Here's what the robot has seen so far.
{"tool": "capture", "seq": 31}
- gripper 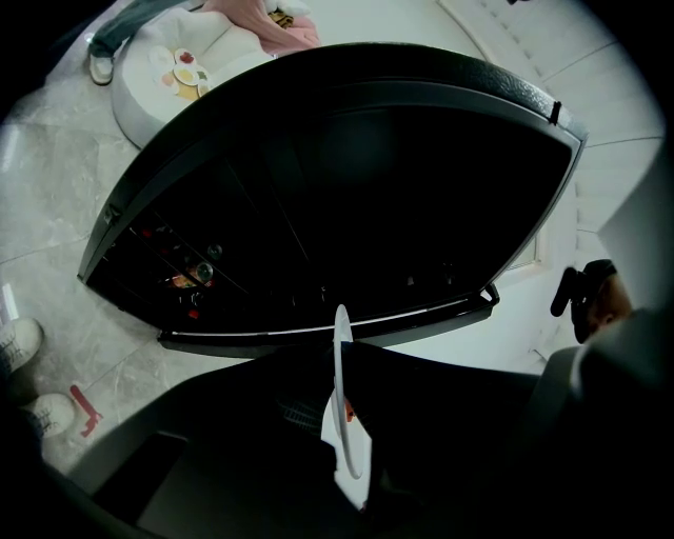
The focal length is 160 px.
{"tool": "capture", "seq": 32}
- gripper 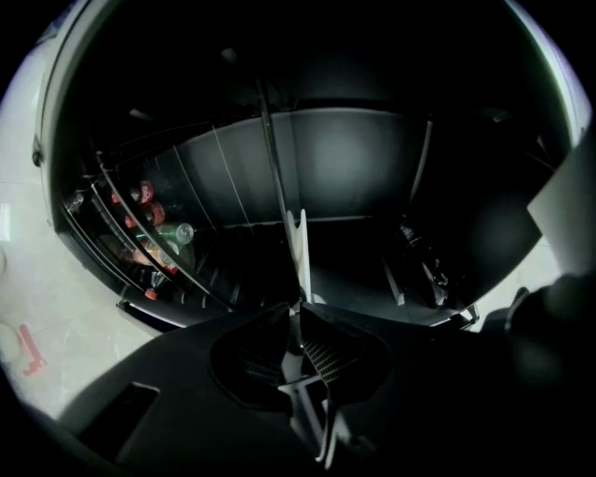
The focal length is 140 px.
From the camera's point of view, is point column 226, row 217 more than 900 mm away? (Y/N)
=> N
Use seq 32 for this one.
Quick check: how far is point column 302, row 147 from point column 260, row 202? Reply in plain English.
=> About 173 mm.
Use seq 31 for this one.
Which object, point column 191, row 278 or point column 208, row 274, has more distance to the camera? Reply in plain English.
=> Point column 208, row 274 is farther.
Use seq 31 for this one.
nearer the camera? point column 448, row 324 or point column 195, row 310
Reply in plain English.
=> Going with point column 448, row 324.
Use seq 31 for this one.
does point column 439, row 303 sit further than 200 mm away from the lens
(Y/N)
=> Y
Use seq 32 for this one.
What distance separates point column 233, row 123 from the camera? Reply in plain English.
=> Estimated at 227 mm.
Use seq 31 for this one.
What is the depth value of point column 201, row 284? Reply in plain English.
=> Around 303 mm.
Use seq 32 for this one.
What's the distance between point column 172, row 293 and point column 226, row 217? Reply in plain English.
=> I get 255 mm.
